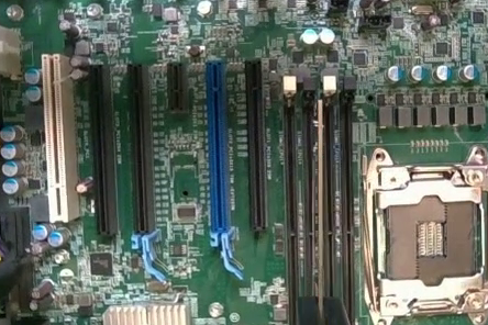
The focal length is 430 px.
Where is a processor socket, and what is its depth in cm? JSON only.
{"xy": [432, 216], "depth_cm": 24.1}
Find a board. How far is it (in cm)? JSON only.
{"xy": [256, 21], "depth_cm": 23.5}
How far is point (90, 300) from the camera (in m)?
0.235
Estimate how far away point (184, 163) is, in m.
0.237
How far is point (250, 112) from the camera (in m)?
0.227
